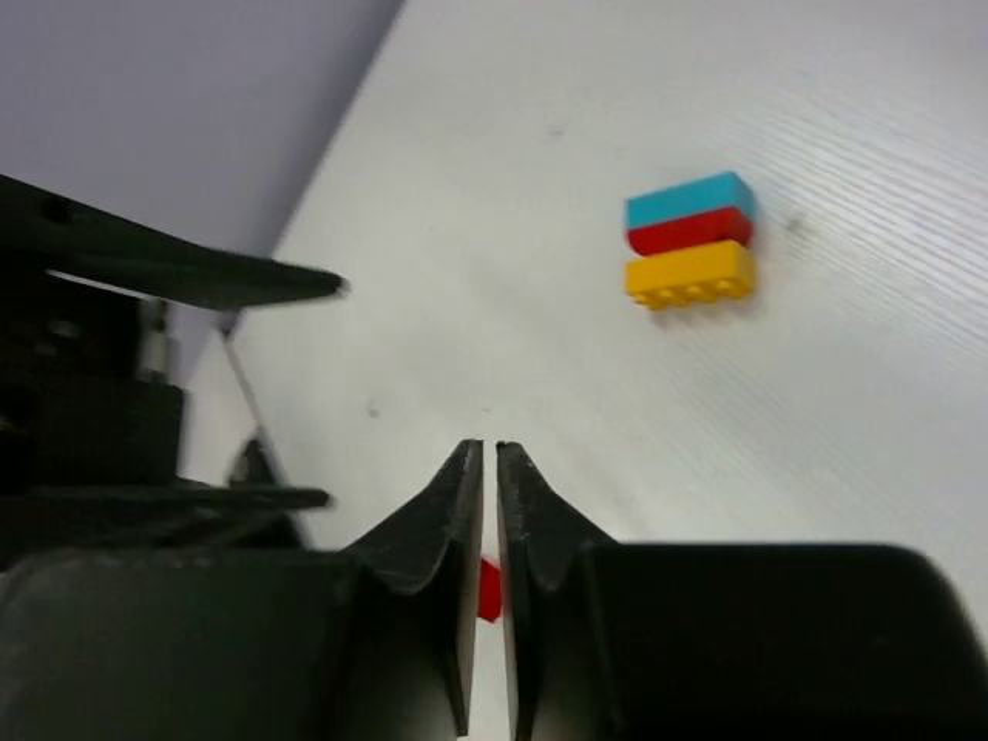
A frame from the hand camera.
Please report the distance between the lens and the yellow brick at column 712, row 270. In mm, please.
310 mm or so.

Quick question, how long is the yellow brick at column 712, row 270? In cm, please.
Approximately 6.6 cm.

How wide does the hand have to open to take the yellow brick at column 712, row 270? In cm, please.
Roughly 2.7 cm.

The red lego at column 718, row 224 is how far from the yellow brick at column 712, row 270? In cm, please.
Roughly 2.5 cm.

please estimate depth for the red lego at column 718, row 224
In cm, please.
I'd say 31.2 cm.

